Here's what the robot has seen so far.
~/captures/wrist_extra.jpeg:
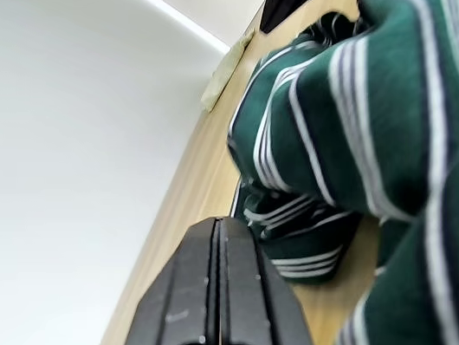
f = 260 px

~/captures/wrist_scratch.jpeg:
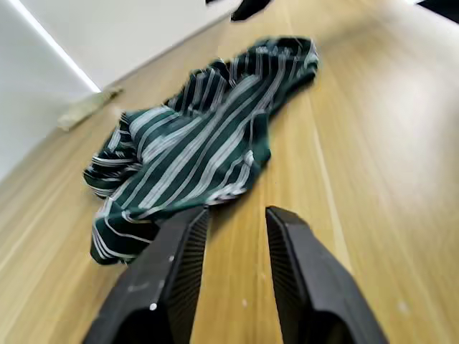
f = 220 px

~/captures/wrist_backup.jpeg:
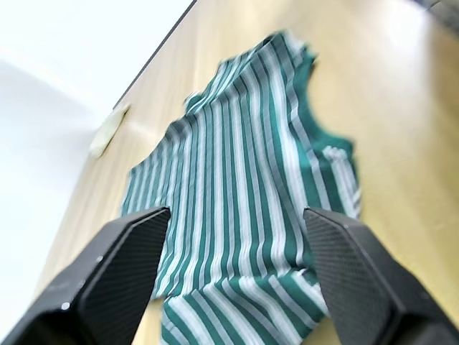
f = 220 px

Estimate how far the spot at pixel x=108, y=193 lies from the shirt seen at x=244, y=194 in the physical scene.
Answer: They're about 46.5 cm apart.
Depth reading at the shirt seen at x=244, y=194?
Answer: I'd estimate 21.7 cm.
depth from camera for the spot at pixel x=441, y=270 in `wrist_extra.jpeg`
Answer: 6.4 cm.
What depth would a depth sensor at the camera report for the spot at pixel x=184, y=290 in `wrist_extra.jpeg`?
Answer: Somewhere near 5.9 cm.
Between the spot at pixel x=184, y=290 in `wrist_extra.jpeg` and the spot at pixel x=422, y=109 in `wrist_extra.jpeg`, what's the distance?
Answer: Close to 8.8 cm.
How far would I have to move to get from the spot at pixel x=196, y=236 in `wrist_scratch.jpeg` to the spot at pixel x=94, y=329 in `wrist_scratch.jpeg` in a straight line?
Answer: It's about 3.6 cm.
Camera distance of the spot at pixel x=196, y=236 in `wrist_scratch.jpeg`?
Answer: It's about 7.6 cm away.
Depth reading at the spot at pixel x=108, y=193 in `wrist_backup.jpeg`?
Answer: Somewhere near 54.7 cm.
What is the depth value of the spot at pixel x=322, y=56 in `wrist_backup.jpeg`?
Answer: Approximately 22.2 cm.
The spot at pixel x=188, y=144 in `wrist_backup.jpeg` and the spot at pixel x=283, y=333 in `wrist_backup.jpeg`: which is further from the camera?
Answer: It would be the spot at pixel x=188, y=144 in `wrist_backup.jpeg`.
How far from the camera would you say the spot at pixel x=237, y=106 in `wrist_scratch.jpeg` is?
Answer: I'd estimate 26.2 cm.
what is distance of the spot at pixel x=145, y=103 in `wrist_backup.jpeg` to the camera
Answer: About 65.8 cm.
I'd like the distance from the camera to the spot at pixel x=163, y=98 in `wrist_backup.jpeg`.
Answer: It's about 55.0 cm away.
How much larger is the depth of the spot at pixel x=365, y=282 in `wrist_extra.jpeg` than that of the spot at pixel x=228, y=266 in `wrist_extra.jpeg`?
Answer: Close to 6.2 cm.
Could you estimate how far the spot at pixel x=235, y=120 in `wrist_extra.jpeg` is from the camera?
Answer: Close to 13.7 cm.
